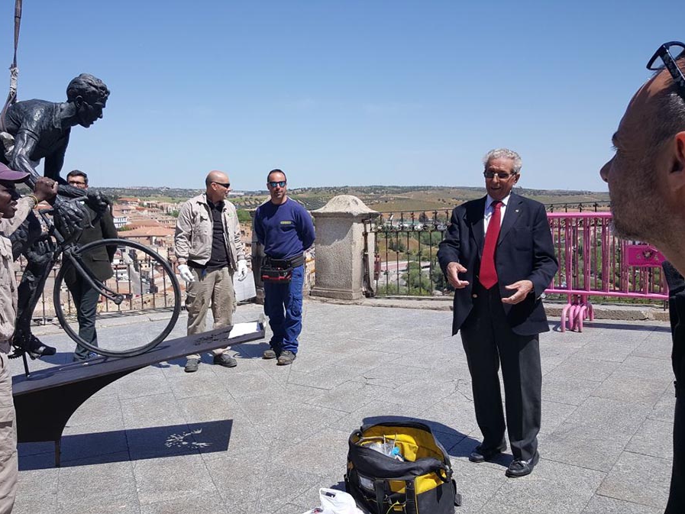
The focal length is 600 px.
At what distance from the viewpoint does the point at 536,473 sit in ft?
12.7

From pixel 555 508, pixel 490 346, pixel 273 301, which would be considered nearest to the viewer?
pixel 555 508

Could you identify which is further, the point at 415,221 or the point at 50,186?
the point at 415,221

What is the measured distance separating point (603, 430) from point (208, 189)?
14.4 ft

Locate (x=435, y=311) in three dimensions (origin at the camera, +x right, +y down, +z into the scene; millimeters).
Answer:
(1487, 871, 9683)

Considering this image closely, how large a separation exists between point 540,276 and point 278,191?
145 inches

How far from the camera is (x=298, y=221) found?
6938 millimetres

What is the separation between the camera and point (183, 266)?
20.3ft

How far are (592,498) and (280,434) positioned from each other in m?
2.16

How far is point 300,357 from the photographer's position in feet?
22.6

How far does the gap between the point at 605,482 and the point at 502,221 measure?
1.72 m

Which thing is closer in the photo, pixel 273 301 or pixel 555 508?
pixel 555 508

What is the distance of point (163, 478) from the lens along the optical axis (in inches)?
151

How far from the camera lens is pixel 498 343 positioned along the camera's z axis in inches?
159

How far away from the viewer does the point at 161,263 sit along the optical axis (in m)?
4.40

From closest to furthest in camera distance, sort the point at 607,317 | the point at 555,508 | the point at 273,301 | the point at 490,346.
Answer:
the point at 555,508 → the point at 490,346 → the point at 273,301 → the point at 607,317

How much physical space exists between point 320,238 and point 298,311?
384cm

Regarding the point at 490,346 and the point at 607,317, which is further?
the point at 607,317

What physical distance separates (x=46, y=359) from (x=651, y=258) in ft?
24.5

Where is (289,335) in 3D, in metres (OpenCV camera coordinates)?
(-0.60, 0.88, 6.67)

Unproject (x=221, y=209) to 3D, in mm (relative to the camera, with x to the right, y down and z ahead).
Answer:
(-1353, -527, 6553)

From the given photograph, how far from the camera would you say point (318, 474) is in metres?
3.85

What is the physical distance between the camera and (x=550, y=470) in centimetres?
391
